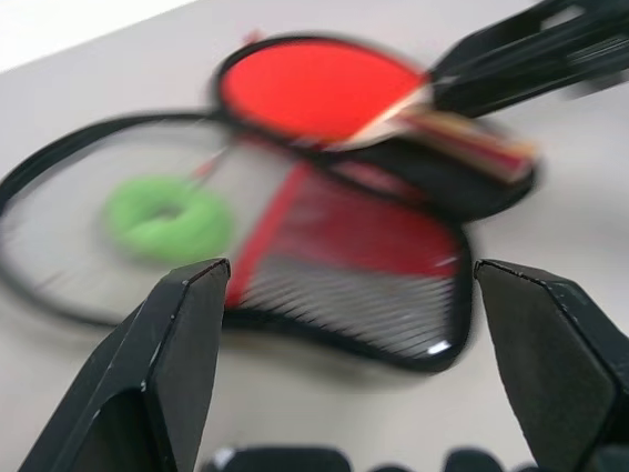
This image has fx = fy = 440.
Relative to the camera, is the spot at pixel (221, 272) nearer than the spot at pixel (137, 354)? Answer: nope
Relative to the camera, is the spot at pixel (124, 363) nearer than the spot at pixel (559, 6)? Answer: yep
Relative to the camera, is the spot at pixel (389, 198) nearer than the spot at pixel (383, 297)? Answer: nope
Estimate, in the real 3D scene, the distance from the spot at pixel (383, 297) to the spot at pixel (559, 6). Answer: about 16cm
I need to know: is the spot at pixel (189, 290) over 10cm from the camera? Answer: nope
